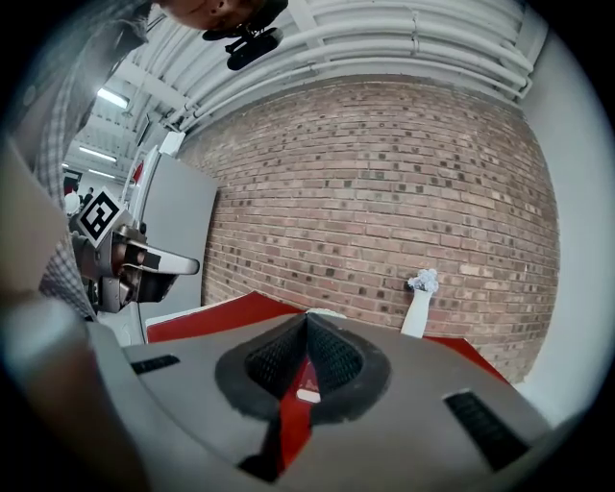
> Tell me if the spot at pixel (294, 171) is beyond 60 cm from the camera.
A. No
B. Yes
B
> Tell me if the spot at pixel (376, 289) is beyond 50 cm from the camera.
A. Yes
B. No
A
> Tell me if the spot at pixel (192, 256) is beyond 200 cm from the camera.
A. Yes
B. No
B
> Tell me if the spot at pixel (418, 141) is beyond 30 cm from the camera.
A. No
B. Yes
B
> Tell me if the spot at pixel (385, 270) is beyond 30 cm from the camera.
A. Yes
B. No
A
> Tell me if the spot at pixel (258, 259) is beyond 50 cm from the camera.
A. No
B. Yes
B
